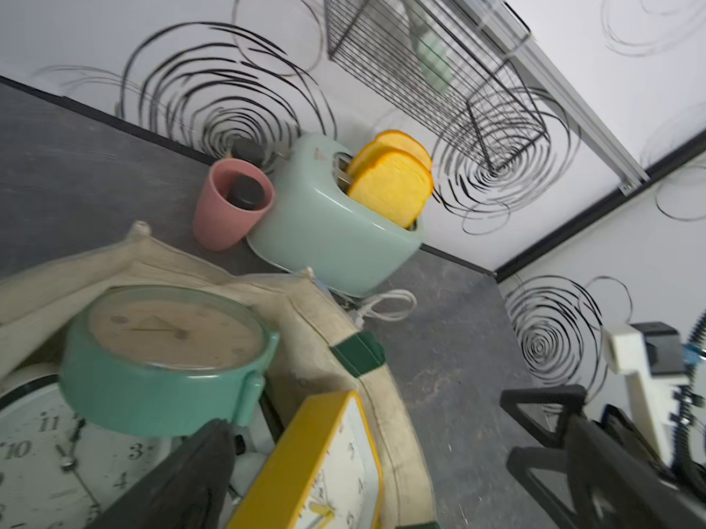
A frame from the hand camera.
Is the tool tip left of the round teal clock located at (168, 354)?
Nope
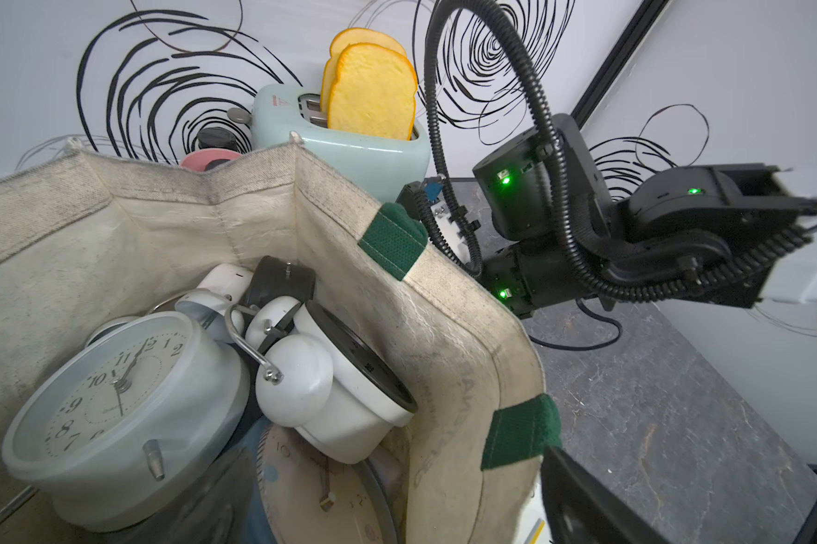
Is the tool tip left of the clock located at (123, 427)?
Nope
